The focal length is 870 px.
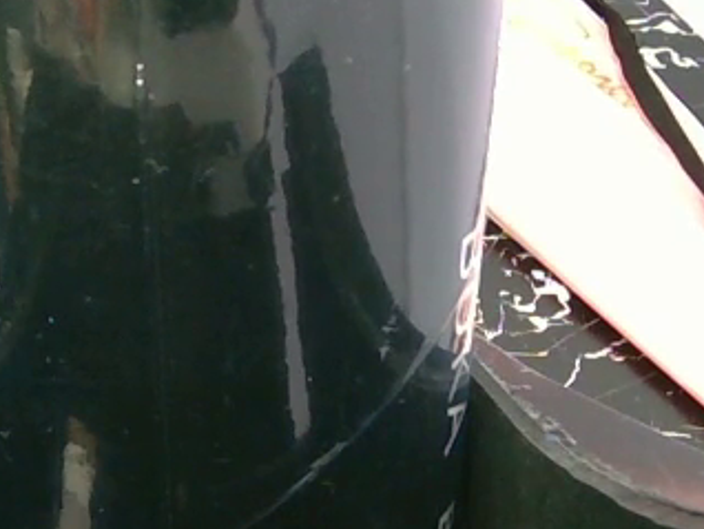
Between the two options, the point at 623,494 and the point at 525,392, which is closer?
the point at 623,494

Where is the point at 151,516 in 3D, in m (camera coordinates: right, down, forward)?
(-0.019, 0.024, 0.082)

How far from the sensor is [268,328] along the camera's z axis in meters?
0.08

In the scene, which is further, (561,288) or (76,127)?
(561,288)

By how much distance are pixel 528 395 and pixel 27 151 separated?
0.07 meters

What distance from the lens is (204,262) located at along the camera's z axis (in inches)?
2.83

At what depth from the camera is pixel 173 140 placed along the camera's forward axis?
0.219 ft

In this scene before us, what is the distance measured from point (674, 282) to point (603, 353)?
7.1cm

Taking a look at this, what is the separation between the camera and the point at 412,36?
0.07 metres

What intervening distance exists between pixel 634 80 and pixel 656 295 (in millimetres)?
187

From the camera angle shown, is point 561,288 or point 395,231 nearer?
point 395,231

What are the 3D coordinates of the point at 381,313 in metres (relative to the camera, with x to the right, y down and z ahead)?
(0.003, 0.004, 0.082)

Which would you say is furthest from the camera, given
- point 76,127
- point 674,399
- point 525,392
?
point 674,399

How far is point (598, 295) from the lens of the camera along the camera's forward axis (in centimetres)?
51.0

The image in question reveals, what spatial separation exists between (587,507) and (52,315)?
52 millimetres

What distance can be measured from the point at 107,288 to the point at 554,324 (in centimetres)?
45.0

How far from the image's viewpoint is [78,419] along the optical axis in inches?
3.03

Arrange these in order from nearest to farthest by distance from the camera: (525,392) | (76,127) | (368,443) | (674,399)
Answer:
(76,127) → (368,443) → (525,392) → (674,399)

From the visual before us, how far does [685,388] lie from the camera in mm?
501

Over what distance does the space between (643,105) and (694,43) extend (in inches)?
6.20

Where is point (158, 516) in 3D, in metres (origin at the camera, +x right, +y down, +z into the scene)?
(-0.018, 0.024, 0.082)

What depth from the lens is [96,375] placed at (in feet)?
0.25

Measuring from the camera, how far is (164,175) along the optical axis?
68mm
